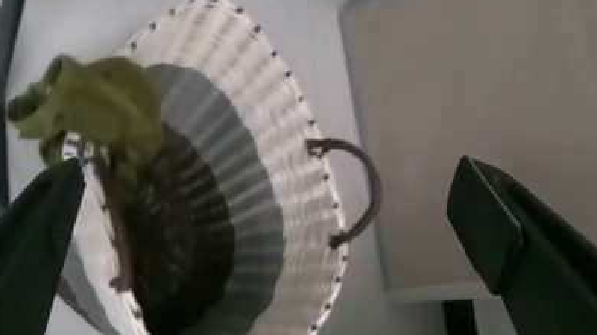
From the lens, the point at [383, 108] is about 1357 mm away.
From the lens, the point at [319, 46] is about 1407 mm away.
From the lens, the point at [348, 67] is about 1439 mm away.
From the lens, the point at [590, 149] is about 1001 mm away.
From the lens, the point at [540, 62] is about 1078 mm away.
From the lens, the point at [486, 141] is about 1146 mm away.
